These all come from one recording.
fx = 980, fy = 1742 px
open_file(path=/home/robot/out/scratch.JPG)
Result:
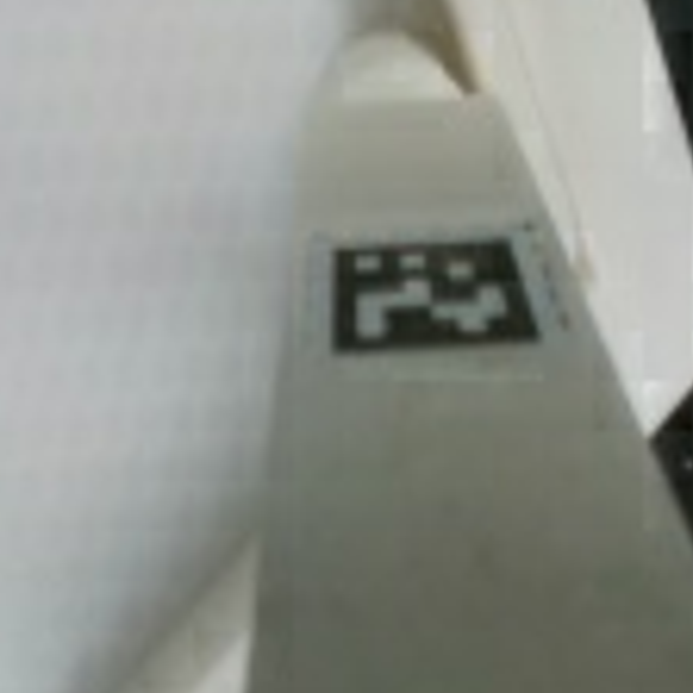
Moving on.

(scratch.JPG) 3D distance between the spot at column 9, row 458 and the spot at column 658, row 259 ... 12.4 centimetres.
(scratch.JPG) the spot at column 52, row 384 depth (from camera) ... 19.2 centimetres.
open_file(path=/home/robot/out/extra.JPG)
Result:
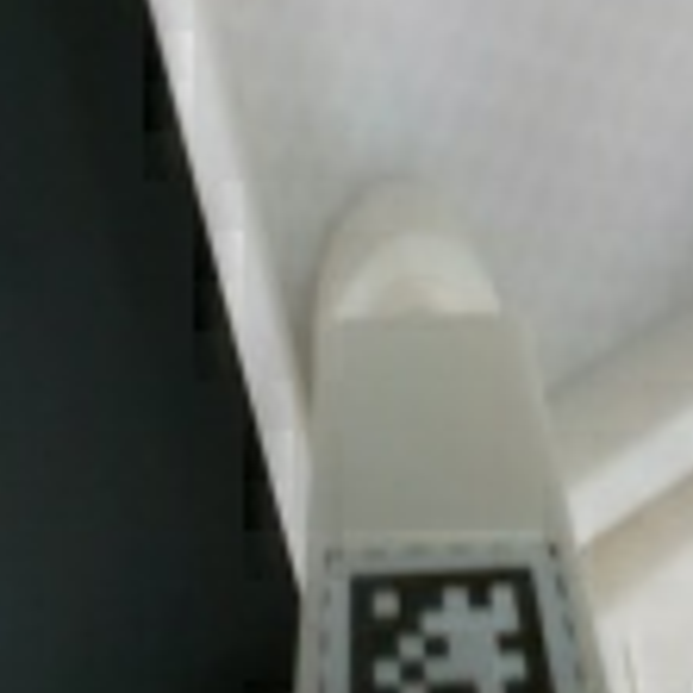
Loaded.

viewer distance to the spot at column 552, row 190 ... 18.9 centimetres.
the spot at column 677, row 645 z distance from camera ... 17.8 centimetres.
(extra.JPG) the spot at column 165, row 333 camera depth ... 19.0 centimetres.
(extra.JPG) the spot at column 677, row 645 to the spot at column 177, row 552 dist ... 9.7 centimetres.
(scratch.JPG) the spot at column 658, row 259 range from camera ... 17.7 centimetres.
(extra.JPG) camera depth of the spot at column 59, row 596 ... 19.7 centimetres.
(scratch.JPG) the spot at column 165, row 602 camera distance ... 19.9 centimetres.
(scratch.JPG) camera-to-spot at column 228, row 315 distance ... 19.2 centimetres.
